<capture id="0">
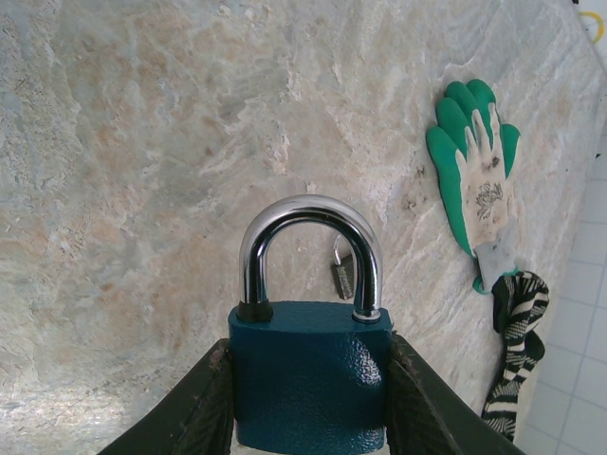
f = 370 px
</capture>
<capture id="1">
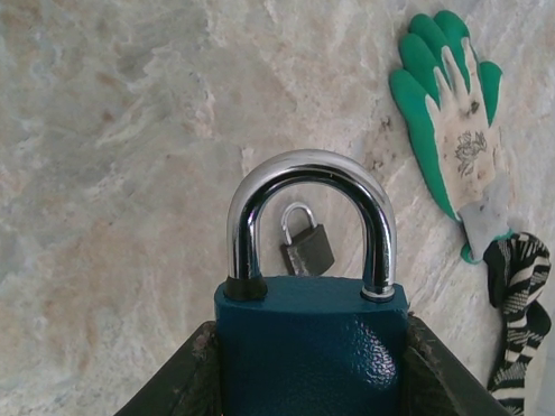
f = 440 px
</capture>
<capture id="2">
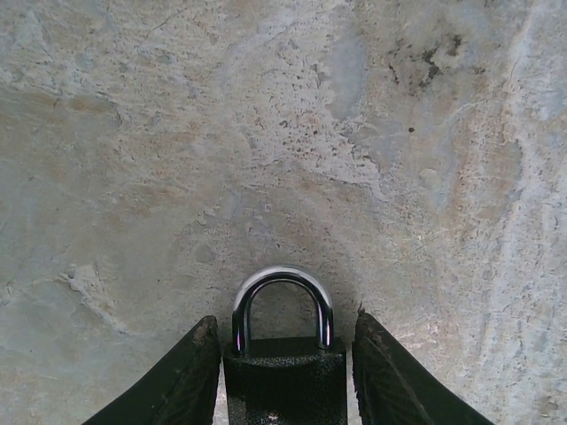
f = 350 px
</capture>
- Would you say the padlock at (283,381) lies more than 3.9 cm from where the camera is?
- yes
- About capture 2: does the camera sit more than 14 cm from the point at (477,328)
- no
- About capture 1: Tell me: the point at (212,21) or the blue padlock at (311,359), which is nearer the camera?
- the blue padlock at (311,359)
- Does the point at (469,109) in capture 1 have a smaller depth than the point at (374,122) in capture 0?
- no
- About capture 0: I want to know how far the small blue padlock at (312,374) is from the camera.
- 8.4 cm
